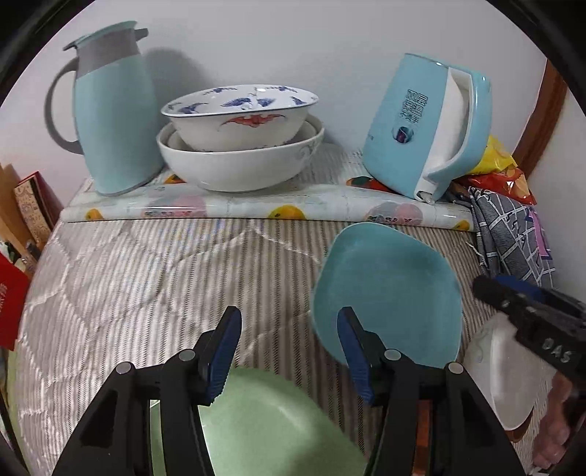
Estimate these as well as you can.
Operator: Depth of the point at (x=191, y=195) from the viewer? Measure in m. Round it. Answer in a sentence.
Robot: The distance between the lens and the point at (x=191, y=195) is 0.22m.
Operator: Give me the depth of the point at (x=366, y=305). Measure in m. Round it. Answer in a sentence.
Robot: The point at (x=366, y=305) appears at a camera distance of 0.19m.
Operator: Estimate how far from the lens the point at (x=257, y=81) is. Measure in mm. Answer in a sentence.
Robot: Measured from the camera, the point at (x=257, y=81) is 264mm away.
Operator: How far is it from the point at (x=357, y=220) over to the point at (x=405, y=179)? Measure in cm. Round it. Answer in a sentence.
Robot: Between the point at (x=357, y=220) and the point at (x=405, y=179), the distance is 10cm.
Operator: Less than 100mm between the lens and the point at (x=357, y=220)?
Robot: no
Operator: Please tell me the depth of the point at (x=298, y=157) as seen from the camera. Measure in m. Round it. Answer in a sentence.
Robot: The range from the camera to the point at (x=298, y=157) is 0.20m.
